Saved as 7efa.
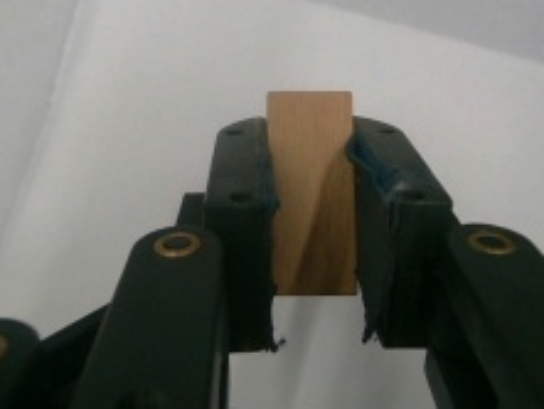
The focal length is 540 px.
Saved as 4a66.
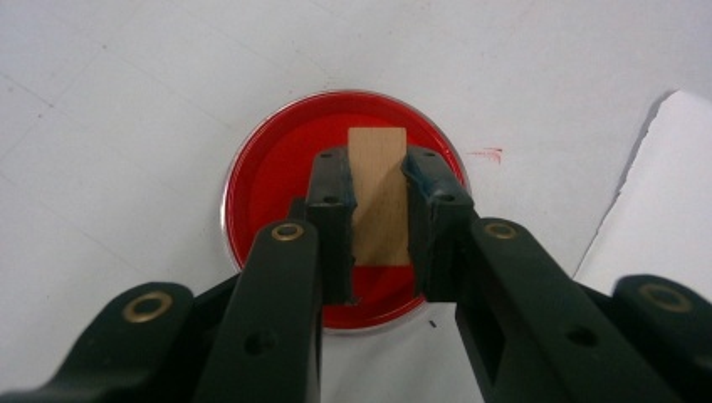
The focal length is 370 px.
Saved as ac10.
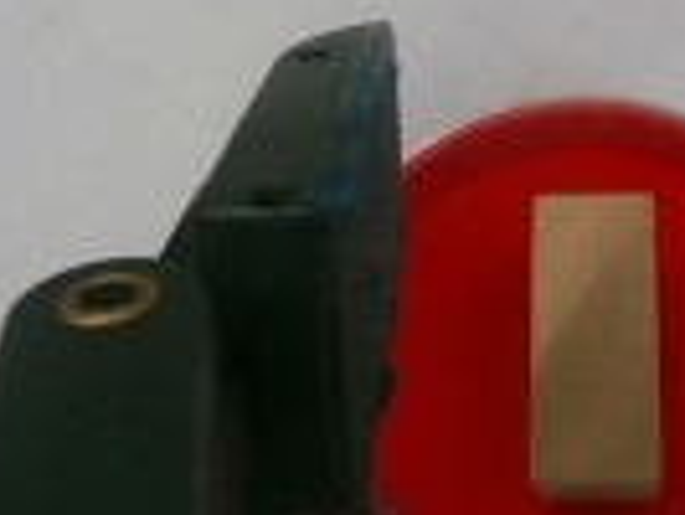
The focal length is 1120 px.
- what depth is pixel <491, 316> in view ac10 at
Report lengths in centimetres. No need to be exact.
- Roughly 16 centimetres
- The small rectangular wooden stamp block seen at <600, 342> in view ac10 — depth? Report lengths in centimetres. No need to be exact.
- Roughly 13 centimetres
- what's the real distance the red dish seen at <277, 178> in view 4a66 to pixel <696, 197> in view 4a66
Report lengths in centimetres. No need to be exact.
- Roughly 15 centimetres
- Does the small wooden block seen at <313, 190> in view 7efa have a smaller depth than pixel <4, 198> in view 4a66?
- Yes
